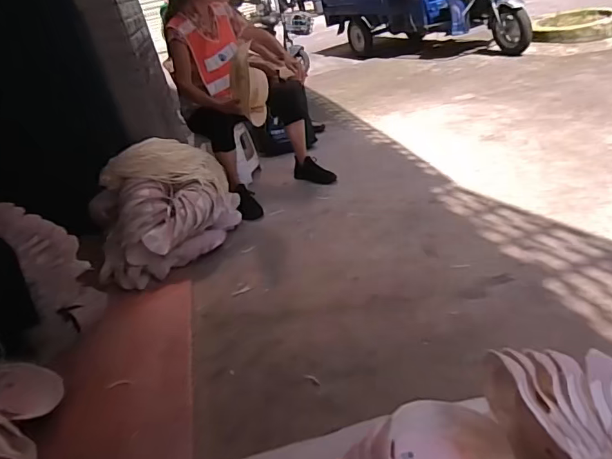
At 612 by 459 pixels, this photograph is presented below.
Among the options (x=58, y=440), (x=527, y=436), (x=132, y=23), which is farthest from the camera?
(x=132, y=23)

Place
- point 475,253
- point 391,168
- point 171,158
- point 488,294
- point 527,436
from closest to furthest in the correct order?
point 527,436, point 488,294, point 475,253, point 171,158, point 391,168

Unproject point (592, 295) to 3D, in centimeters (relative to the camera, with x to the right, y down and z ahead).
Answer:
(81.3, 17.9, 135.0)

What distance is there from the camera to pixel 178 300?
1.63 metres

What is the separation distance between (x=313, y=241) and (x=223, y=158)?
1.945ft

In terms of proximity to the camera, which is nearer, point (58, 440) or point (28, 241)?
point (58, 440)

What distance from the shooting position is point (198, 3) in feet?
6.87

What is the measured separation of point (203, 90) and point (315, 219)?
30.92 inches

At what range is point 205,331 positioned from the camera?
1484 millimetres

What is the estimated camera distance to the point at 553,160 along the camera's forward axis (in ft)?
7.08

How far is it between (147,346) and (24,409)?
12.40 inches

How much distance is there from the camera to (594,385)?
0.68m

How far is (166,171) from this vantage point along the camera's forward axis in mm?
1770

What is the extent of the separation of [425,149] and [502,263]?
120.3cm

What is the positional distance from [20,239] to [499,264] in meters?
1.43

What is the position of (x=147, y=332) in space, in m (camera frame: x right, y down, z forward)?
(-0.467, 0.293, 1.459)

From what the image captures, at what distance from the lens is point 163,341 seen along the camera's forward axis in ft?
4.72

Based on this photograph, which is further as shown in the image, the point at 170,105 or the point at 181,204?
the point at 170,105

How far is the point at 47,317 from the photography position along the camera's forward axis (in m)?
1.48

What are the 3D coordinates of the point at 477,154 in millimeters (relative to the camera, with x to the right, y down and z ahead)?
(893, -397, 2400)

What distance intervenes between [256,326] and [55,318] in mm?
608

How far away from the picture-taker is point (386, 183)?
2198 millimetres
